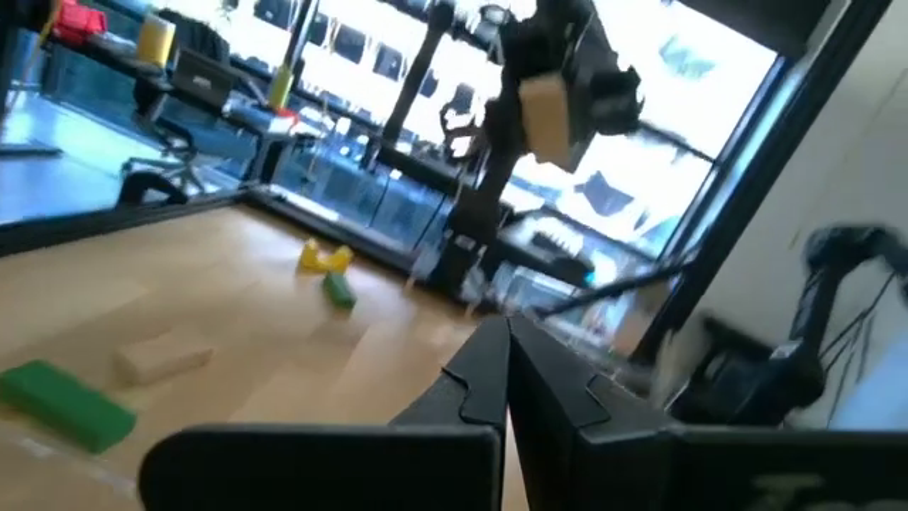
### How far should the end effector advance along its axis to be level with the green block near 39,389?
13.2cm

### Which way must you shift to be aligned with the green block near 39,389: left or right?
left

